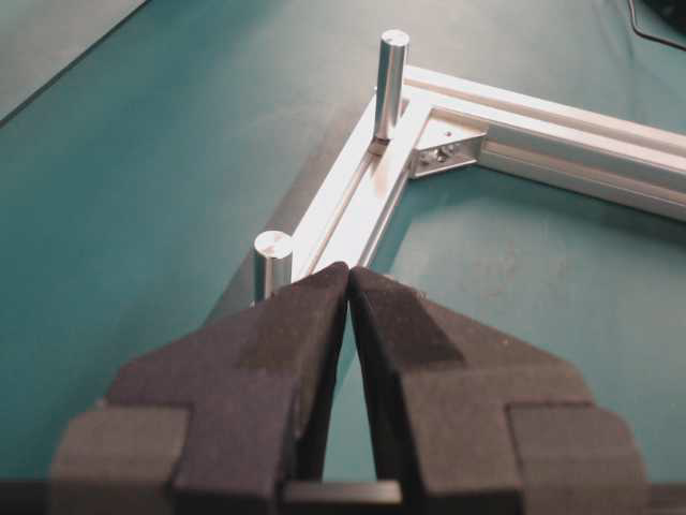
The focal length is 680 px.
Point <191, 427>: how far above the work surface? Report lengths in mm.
Measured up from the work surface, point <191, 427> is at 174mm.
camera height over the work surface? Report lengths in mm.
The lens's height over the work surface is 230mm.
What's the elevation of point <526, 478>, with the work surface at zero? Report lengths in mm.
Point <526, 478> is 179mm above the work surface.
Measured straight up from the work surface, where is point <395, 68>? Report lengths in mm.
Relative to the work surface, the height of point <395, 68> is 70mm.
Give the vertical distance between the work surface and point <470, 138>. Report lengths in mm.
Point <470, 138> is 23mm above the work surface.
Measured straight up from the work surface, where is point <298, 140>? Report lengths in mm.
Point <298, 140> is 0mm above the work surface.
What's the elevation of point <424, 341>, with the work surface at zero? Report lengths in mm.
Measured up from the work surface, point <424, 341> is at 167mm.
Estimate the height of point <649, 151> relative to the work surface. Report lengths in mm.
Measured up from the work surface, point <649, 151> is at 28mm.
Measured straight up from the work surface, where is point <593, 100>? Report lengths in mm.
Relative to the work surface, the height of point <593, 100> is 0mm.
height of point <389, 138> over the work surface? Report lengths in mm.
Point <389, 138> is 28mm above the work surface.
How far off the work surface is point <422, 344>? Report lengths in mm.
Measured up from the work surface, point <422, 344> is at 167mm.
